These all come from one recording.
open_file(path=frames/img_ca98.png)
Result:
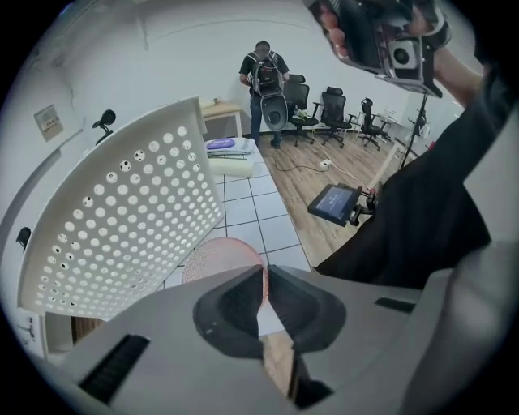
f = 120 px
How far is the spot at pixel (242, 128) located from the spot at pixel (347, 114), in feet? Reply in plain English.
Roughly 8.1ft.
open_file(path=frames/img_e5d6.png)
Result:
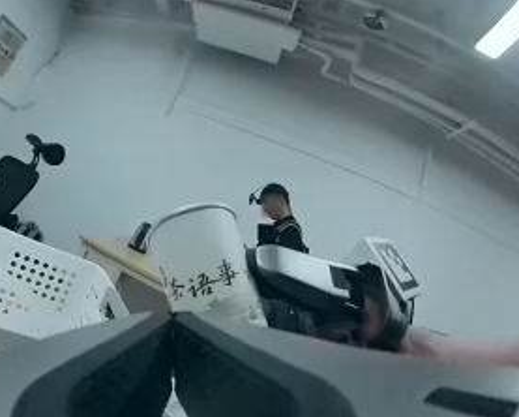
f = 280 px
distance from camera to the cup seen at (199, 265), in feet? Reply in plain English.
That's 0.6ft.
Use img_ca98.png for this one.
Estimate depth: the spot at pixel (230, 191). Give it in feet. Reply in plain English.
1.0ft from the camera.
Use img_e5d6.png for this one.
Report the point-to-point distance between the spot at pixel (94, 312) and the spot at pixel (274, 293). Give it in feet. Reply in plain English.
1.0ft or so.
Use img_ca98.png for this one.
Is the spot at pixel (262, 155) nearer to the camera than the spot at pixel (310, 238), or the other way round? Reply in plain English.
The spot at pixel (310, 238) is closest.
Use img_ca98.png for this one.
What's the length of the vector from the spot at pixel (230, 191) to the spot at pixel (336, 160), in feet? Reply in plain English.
It comes to 6.6ft.
